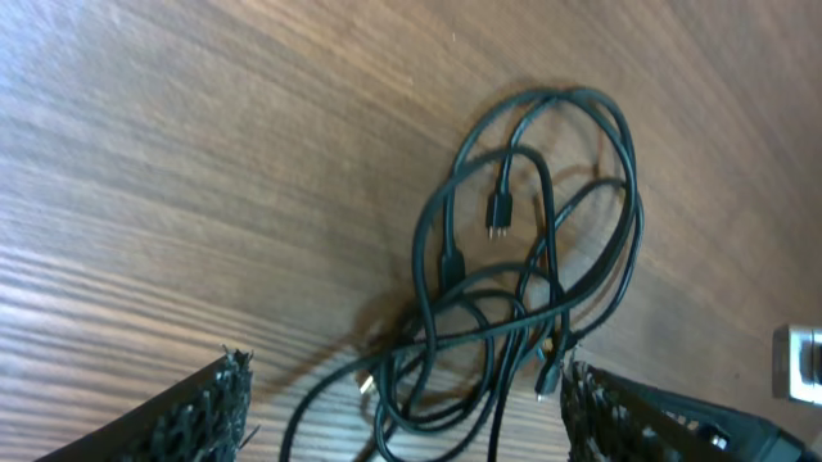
Question: Measure the sideways offset of the black plug at (501, 200) from the jaws. (in cm) A rough figure will do. Use signs: + is right.
Answer: 5

Question: How much farther forward along the tool axis is the black plug at (501, 200) than the fingertips, in cm? A rough figure will do.
Answer: 16

